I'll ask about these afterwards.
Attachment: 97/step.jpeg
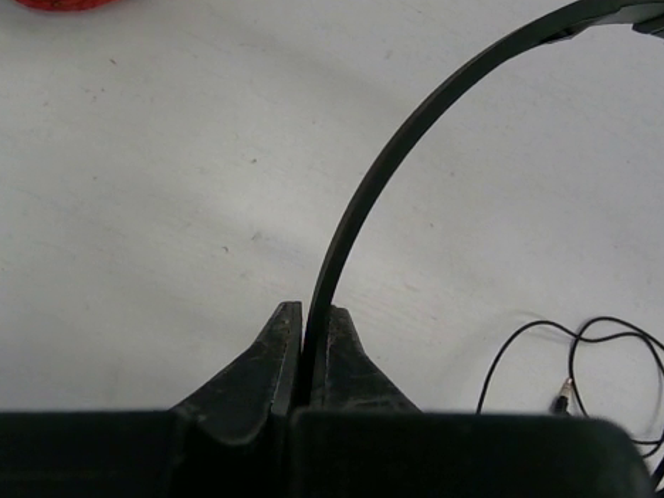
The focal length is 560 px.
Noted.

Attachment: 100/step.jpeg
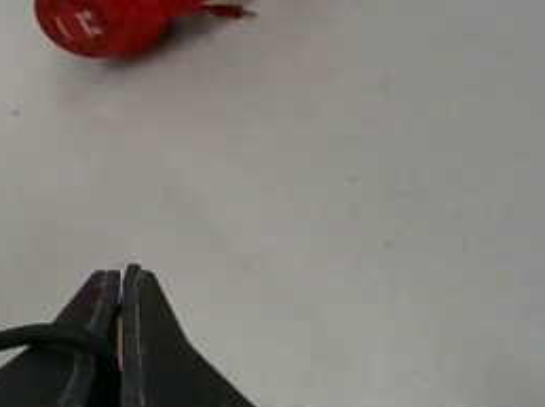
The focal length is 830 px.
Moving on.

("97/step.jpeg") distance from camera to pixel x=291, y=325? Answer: 12.3 centimetres
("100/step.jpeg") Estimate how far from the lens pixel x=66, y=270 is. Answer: 42.4 centimetres
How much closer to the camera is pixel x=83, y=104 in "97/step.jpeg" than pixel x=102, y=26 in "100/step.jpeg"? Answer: 16.4 centimetres
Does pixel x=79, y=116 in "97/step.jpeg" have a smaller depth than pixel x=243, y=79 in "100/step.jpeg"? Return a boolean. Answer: true
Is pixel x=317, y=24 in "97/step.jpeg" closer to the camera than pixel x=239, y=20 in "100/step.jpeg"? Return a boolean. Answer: true
